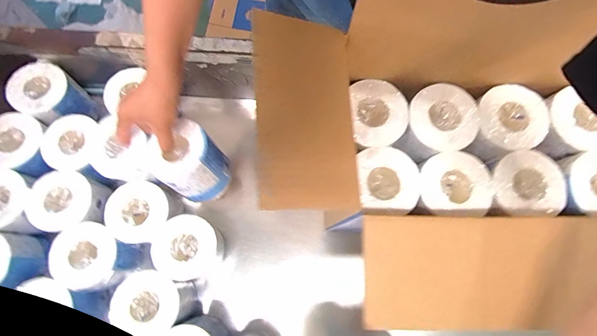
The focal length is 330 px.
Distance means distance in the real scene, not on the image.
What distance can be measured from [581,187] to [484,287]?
25.4cm

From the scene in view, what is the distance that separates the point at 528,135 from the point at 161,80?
498mm

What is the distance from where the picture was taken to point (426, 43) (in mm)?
378

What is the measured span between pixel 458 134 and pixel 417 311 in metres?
0.254

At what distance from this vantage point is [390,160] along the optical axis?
1.414 ft

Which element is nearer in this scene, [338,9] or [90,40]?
[338,9]

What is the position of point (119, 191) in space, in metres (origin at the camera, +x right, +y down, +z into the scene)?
(-0.288, 0.037, 0.530)

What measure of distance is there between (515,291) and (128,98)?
0.489m

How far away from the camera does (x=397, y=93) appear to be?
0.451 metres

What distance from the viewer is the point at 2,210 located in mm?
512

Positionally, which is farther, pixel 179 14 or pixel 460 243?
pixel 179 14

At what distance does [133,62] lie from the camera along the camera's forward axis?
581mm

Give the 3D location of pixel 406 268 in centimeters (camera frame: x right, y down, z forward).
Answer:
(10.1, 9.4, 30.9)

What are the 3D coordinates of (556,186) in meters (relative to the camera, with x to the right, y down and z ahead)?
(0.341, 0.024, 0.436)

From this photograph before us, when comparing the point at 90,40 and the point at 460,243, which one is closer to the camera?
the point at 460,243

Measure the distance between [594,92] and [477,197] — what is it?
0.193m

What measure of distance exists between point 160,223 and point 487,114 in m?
0.510

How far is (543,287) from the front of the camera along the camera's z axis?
1.013 ft

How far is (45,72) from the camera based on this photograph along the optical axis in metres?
0.584

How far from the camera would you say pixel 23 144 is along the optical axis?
54.4cm

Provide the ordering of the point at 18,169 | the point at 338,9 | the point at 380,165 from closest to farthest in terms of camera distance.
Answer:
the point at 338,9 < the point at 380,165 < the point at 18,169

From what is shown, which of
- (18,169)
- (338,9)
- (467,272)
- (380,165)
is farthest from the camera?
(18,169)

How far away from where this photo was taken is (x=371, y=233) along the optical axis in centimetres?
31.1
